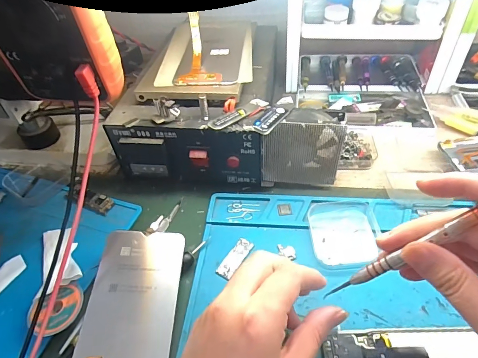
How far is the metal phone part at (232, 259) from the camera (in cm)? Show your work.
Edge pixels: (248, 240), (220, 276)
Actual span ≈ 4.3 cm
Apparent span = √((248 - 220)² + (276 - 240)²) = 46 px
Focal length ≈ 330 px
Depth = focal length · actual span / apparent span = 330 · 4.3 / 46 = 30.8 cm
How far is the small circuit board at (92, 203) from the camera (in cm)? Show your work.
Edge pixels: (74, 190), (112, 207)
Actual span ≈ 4.7 cm
Apparent span = √((112 - 74)² + (207 - 190)²) = 42 px
Depth = focal length · actual span / apparent span = 330 · 4.7 / 42 = 36.9 cm
